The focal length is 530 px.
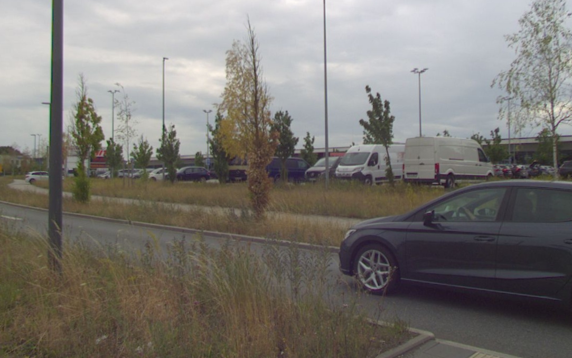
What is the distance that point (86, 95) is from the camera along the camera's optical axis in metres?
21.8

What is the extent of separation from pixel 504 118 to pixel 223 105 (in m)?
12.4

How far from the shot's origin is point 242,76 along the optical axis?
966 inches

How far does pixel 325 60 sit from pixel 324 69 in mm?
542

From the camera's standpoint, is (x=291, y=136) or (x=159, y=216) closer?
(x=159, y=216)

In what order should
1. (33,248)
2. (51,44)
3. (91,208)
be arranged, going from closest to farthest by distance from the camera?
(51,44) < (33,248) < (91,208)

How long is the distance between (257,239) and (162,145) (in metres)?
32.2

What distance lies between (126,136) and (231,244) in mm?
24505

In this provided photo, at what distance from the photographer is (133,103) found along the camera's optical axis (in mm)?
34048

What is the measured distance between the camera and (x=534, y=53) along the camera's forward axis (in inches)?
635

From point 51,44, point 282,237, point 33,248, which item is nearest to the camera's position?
point 51,44

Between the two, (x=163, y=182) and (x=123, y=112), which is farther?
(x=163, y=182)

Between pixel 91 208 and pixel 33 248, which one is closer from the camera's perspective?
pixel 33 248

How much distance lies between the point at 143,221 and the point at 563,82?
13236 millimetres

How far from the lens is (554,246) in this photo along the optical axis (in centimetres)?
521

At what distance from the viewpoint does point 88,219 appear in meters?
17.7

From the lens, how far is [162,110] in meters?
44.6

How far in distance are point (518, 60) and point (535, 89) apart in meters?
1.04

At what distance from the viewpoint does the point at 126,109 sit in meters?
33.7

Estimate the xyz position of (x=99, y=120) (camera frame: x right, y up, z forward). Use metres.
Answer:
(-7.73, 2.37, 21.56)

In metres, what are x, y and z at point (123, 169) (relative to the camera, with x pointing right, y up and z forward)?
(-10.51, 0.59, 33.72)

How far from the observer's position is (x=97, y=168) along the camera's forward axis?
6927cm

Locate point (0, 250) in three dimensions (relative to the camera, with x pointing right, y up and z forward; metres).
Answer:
(-4.72, -1.15, 8.67)
